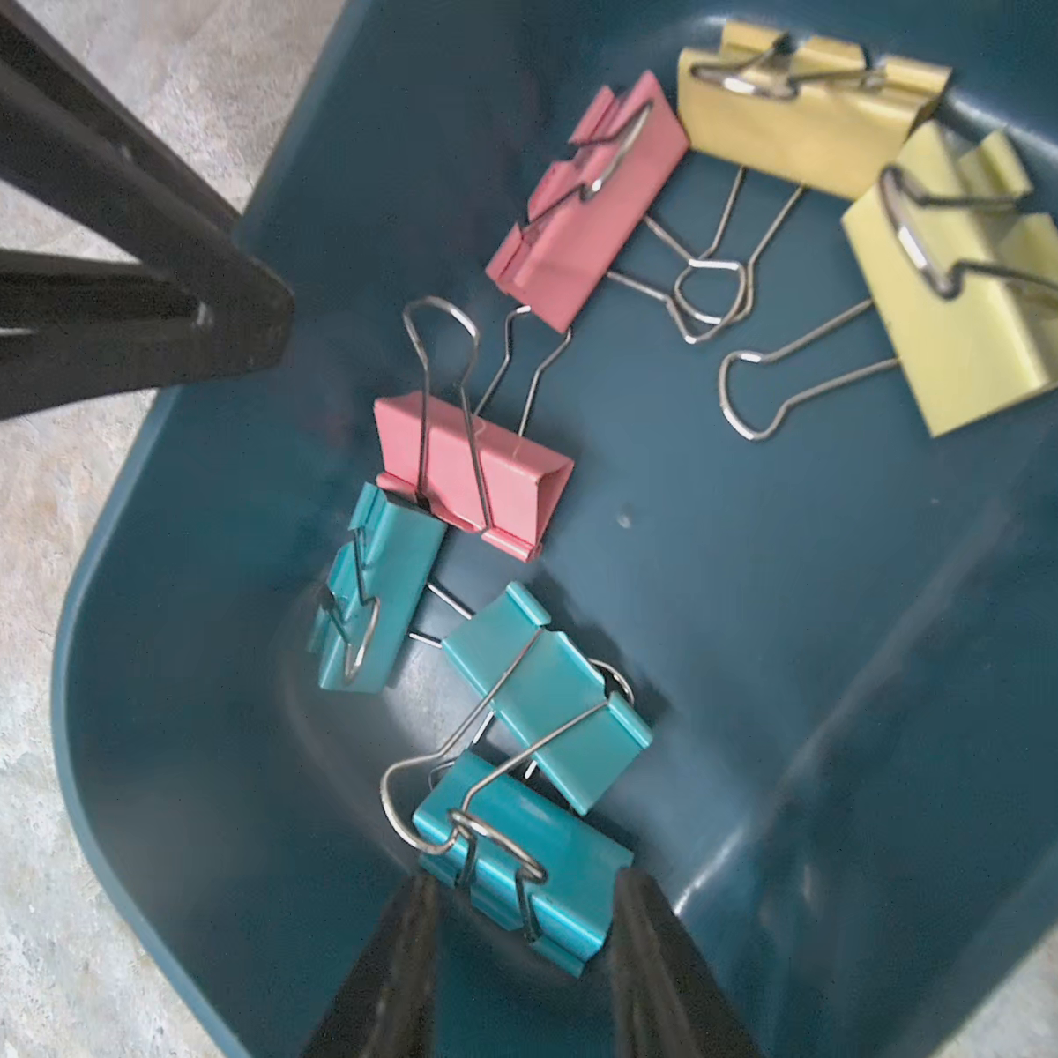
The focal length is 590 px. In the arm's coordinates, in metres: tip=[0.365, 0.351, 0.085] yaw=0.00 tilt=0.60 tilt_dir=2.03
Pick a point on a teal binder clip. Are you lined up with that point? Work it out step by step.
Teal binder clip: at (546, 860)
Where the gripper would land if lowered vertically: (588, 802)
Offset right in the image ≈ -0.011 m
Offset up in the image ≈ -0.014 m
Image right, in the arm's axes = (cos(yaw), sin(yaw)) = (cos(0.00), sin(0.00)) = (1.000, 0.000)
Image up, in the arm's axes = (-sin(yaw), cos(yaw)) = (0.000, 1.000)
Move = offset right · image right + offset up · image up = -0.011 · (1.000, 0.000) + (-0.014) · (0.000, 1.000) = (-0.011, -0.014) m
Target = tip + move = (0.365, 0.351) + (-0.011, -0.014) = (0.354, 0.337) m
Distance to move = √((-0.011)² + (-0.014)²) = 0.018 m
Lined up (within 0.02 m)? 0.018 < 0.02, so yes
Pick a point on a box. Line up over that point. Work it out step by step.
Box: at (847, 642)
Where the gripper would land if lowered vertically: (588, 802)
Offset right in the image ≈ 0.058 m
Offset up in the image ≈ 0.036 m
Image right, in the arm's axes = (cos(yaw), sin(yaw)) = (cos(0.00), sin(0.00)) = (1.000, 0.000)
Image up, in the arm's axes = (-sin(yaw), cos(yaw)) = (0.000, 1.000)
Move = offset right · image right + offset up · image up = 0.058 · (1.000, 0.000) + 0.036 · (0.000, 1.000) = (0.058, 0.036) m
Target = tip + move = (0.365, 0.351) + (0.058, 0.036) = (0.423, 0.387) m
Distance to move = √(0.058² + 0.036²) = 0.068 m
Lined up to begin with (within 0.02 m)? 0.068 ≥ 0.02, so no
